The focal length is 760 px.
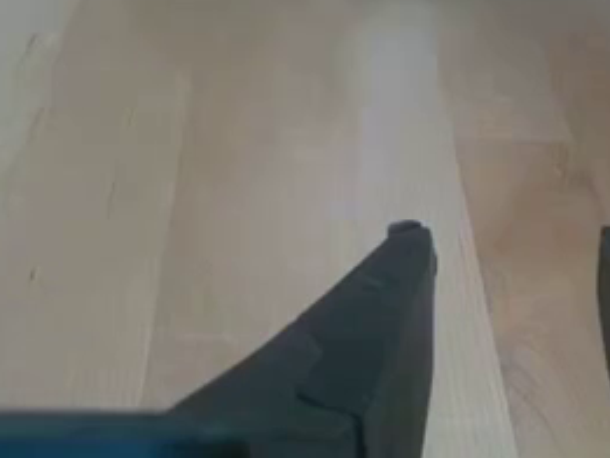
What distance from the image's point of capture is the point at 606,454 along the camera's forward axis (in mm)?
195

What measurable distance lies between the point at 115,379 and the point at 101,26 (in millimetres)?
154

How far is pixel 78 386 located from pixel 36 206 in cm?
6.4

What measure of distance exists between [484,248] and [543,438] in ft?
0.21

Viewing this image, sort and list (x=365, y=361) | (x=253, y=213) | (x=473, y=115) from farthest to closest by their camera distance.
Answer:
(x=473, y=115) → (x=253, y=213) → (x=365, y=361)

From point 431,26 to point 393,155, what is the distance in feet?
0.28

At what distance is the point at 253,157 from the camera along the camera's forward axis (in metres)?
0.26

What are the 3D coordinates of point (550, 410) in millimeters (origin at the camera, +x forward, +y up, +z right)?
(203, -50, 67)

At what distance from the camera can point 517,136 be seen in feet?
0.90

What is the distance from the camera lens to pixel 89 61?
28.9cm

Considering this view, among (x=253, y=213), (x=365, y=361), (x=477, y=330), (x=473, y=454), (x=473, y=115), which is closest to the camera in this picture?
(x=365, y=361)

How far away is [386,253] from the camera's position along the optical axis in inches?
3.81

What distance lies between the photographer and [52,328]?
0.709ft

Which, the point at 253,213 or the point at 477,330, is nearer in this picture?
the point at 477,330

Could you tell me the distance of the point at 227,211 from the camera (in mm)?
245

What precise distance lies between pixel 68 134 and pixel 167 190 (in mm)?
42

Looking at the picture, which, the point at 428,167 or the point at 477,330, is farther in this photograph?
the point at 428,167

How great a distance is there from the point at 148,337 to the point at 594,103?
0.629 feet

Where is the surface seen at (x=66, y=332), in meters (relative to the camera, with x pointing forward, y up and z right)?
(0.215, -0.026, -0.061)

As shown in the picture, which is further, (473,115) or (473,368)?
(473,115)

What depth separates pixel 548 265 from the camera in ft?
0.77

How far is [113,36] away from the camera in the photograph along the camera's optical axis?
300 mm

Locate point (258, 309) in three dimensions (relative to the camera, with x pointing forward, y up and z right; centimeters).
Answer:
(22.1, -2.2, -1.2)
